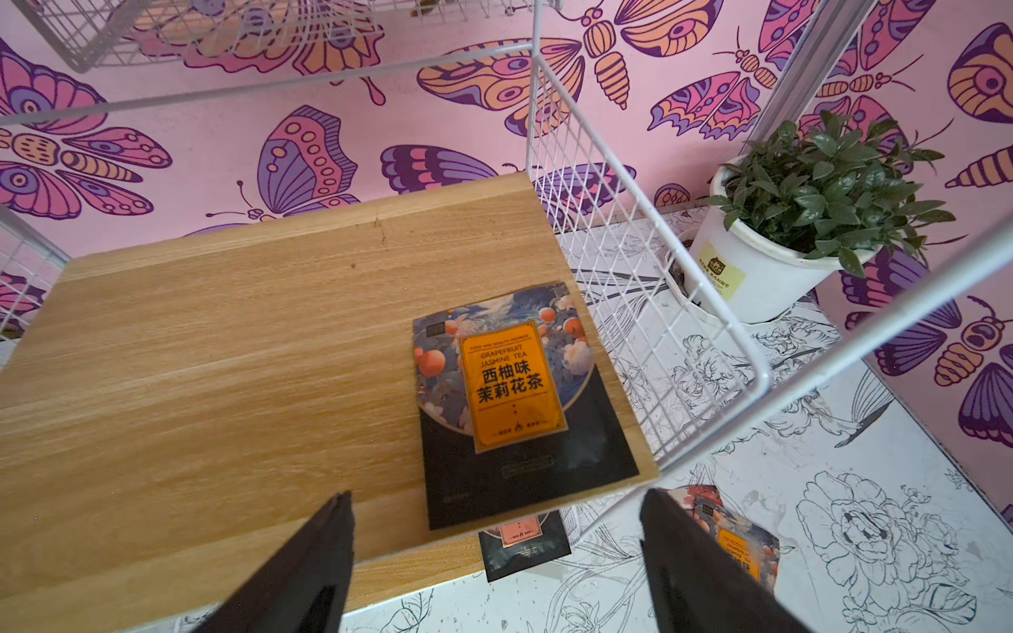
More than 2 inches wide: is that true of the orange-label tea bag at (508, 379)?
no
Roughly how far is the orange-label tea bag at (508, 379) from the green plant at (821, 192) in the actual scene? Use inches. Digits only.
14.7
